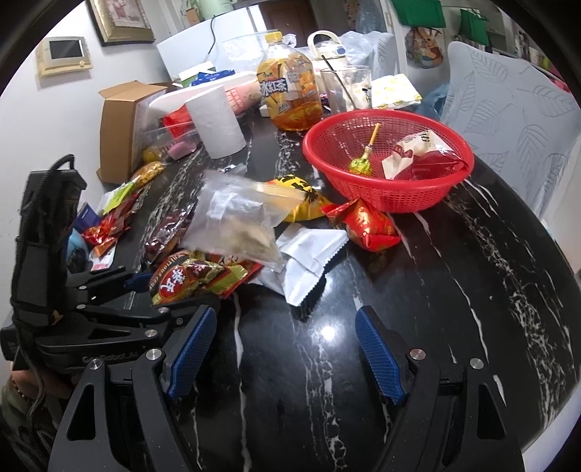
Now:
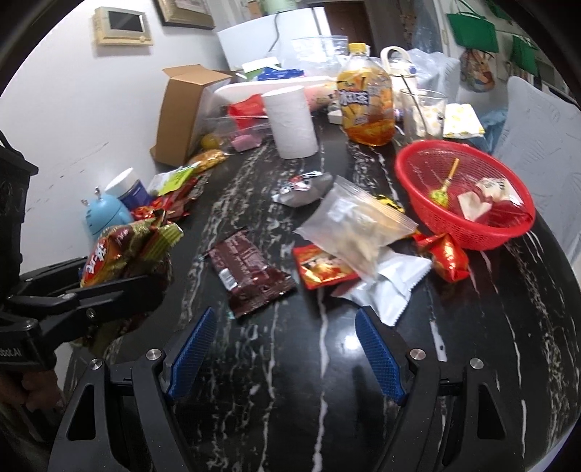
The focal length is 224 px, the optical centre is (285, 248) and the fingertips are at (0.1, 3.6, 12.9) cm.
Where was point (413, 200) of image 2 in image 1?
[323, 173]
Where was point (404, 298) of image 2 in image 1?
[314, 275]
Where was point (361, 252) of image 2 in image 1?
[256, 239]
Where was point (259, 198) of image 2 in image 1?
[188, 201]
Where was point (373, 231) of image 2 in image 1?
[262, 214]
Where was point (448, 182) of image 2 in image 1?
[368, 148]
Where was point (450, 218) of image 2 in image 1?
[363, 181]
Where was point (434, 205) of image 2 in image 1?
[345, 173]
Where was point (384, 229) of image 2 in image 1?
[272, 209]
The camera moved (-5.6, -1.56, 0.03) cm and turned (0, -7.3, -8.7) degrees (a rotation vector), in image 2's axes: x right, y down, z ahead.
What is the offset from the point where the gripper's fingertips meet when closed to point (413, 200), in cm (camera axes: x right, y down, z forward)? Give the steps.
Match in image 1: (323, 173)
Lens distortion: too large to triangulate
Estimated depth ~ 19.7 cm
Right of the camera ~ 12.9 cm
Down from the camera ~ -4.8 cm
Offset = (right, down, depth) - fingertips = (12.9, -4.8, 19.7) - (0.1, 3.6, 12.9) = (12.8, -8.4, 6.8) cm
Is that point where the fingertips would close? no
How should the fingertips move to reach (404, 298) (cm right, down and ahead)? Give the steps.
Match in image 1: (314, 275)
Lens distortion: too large to triangulate
Estimated depth ~ 15.8 cm
Right of the camera ~ 9.5 cm
Down from the camera ~ 4.0 cm
Offset = (right, down, depth) - fingertips = (9.5, 4.0, 15.8) - (0.1, 3.6, 12.9) = (9.4, 0.4, 2.9) cm
Is that point where the fingertips would close? no
